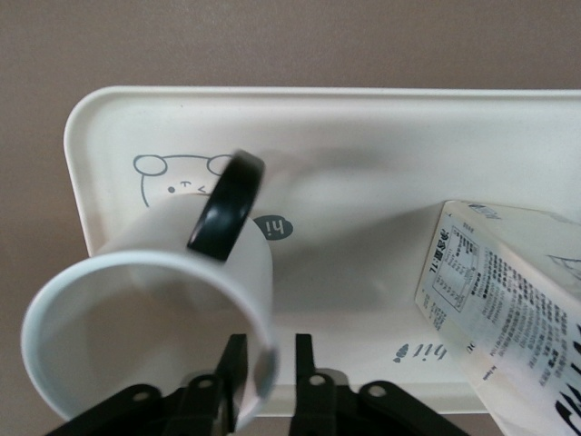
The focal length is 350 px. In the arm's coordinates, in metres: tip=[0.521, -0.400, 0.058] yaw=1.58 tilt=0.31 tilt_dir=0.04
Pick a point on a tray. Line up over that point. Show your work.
Tray: at (363, 136)
Spot straight below the gripper: (271, 354)
Error right in the image ≈ 0.052 m
Error up in the image ≈ 0.089 m
Image right, in the arm's axes = (cos(yaw), sin(yaw)) = (cos(1.58), sin(1.58)) = (-0.009, 1.000)
Image up, in the arm's axes = (-sin(yaw), cos(yaw)) = (-1.000, -0.009)
Move = error right × image right + error up × image up = 0.052 × (-0.009, 1.000) + 0.089 × (-1.000, -0.009) = (-0.089, 0.051) m
New position = tip + move = (0.521, -0.400) + (-0.089, 0.051) = (0.432, -0.349) m
Distance to move = √((-0.089)² + 0.051²) = 0.103 m
Lined up to begin with (within 0.02 m)? 0.103 ≥ 0.02, so no
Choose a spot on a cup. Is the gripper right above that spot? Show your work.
Cup: at (136, 300)
Spot straight below the gripper: (271, 354)
Error right in the image ≈ -0.083 m
Error up in the image ≈ -0.003 m
Image right, in the arm's axes = (cos(yaw), sin(yaw)) = (cos(1.58), sin(1.58)) = (-0.009, 1.000)
Image up, in the arm's axes = (-sin(yaw), cos(yaw)) = (-1.000, -0.009)
Move = error right × image right + error up × image up = -0.083 × (-0.009, 1.000) + (-0.003) × (-1.000, -0.009) = (0.004, -0.083) m
New position = tip + move = (0.521, -0.400) + (0.004, -0.083) = (0.525, -0.483) m
Distance to move = √(0.004² + (-0.083)²) = 0.083 m
Lined up (within 0.02 m)? 0.083 ≥ 0.02, so no
